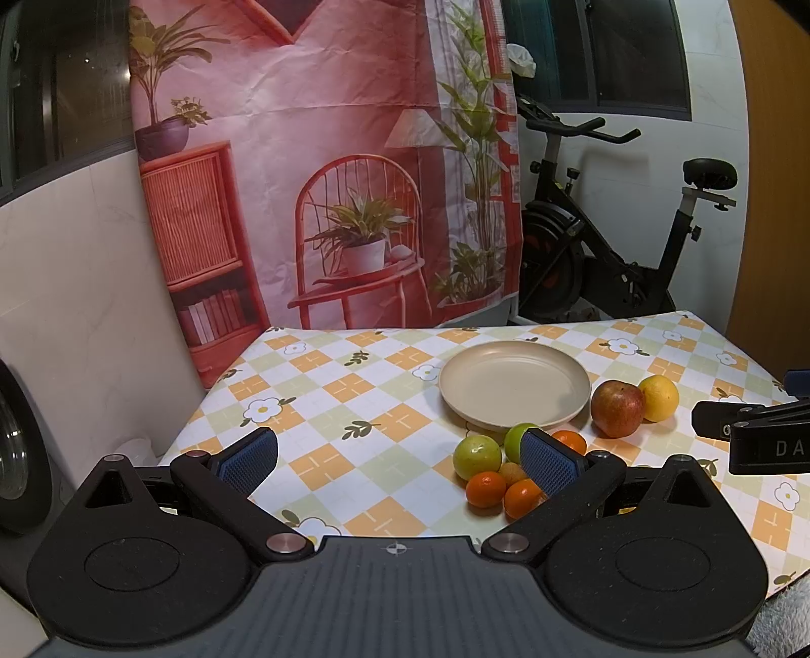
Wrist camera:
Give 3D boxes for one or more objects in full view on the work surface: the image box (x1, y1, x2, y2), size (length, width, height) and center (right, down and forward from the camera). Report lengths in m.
- orange tangerine: [465, 471, 507, 508], [0.035, 0.021, 0.033], [0.075, 0.152, 0.320] m
- green apple: [453, 435, 502, 481], [0.047, 0.032, 0.042], [0.071, 0.131, 0.352] m

